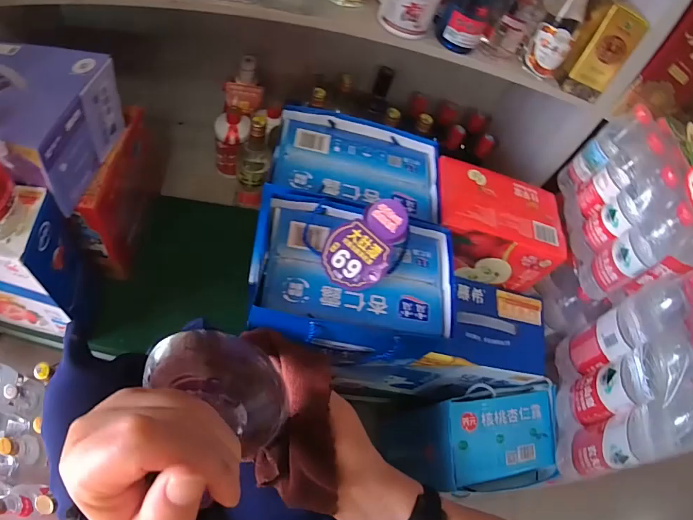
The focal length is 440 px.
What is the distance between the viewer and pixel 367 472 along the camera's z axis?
1.006 ft

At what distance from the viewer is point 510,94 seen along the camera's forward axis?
0.795 metres

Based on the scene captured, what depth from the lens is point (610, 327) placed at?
1.924ft

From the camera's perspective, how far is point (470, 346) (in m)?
0.601

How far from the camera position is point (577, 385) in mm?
622

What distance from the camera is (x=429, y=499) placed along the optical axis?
31.5cm

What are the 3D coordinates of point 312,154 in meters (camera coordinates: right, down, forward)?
(-0.044, -0.142, 0.574)

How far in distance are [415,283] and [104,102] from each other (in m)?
0.470

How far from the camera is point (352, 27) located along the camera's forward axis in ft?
1.678

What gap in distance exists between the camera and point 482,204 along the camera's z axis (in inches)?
22.49

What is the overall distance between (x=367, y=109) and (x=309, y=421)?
2.368 ft

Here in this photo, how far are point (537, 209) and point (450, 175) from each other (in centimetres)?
14.6

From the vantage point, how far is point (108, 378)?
414 millimetres

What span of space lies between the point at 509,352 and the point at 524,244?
16.6 centimetres

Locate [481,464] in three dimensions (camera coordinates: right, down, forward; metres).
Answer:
(0.220, 0.311, 0.600)

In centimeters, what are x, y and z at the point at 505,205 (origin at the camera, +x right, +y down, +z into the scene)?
(22.7, -7.4, 58.3)
